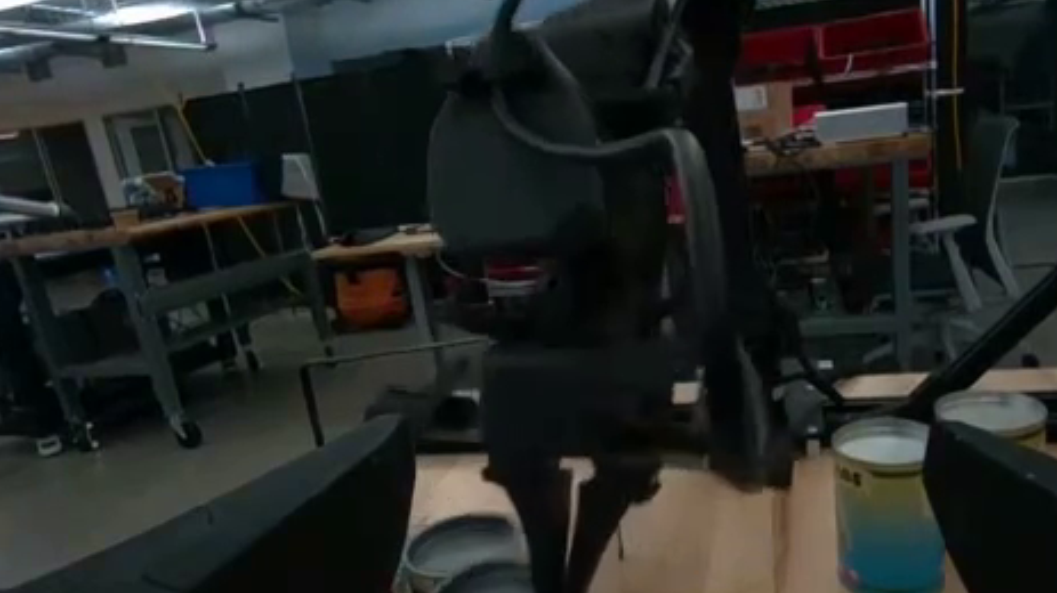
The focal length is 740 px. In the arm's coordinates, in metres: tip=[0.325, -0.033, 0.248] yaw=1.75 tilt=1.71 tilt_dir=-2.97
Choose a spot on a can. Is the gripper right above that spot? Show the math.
Can: at (893, 548)
Where the gripper would land: below the image
Gap right in the image: about 0.138 m
Gap up in the image: about 0.310 m
Image right, in the arm's axes = (cos(yaw), sin(yaw)) = (cos(1.75), sin(1.75)) = (-0.178, 0.984)
Image up, in the arm's axes = (-sin(yaw), cos(yaw)) = (-0.984, -0.178)
Move = gap right * image right + gap up * image up = 0.138 * (-0.178, 0.984) + 0.310 * (-0.984, -0.178) = (-0.330, 0.081) m
New position = tip + move = (0.325, -0.033) + (-0.330, 0.081) = (-0.005, 0.048) m
Length of the move = sqrt((-0.330)^2 + 0.081^2) = 0.340 m
Lined up (within 0.02 m)? 0.340 >= 0.02, so no
